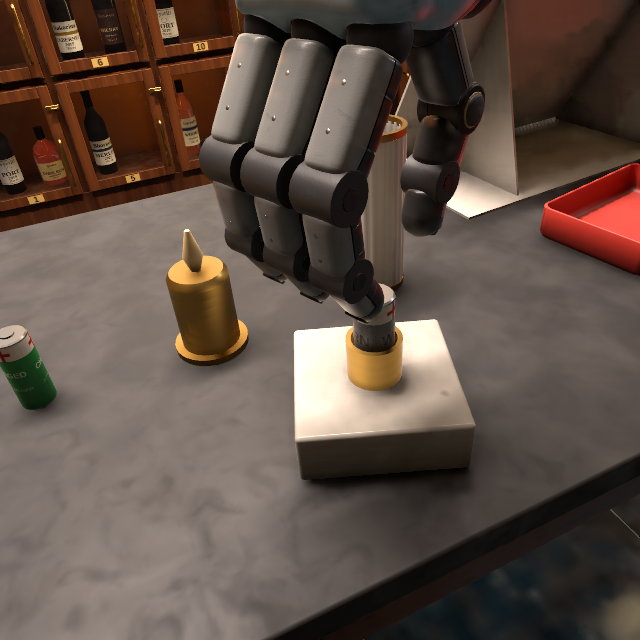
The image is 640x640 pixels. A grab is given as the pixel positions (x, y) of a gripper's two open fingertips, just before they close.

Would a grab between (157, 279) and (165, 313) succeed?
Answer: No

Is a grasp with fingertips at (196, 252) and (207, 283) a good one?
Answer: Yes

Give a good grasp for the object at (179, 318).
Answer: [[162, 275], [226, 260]]

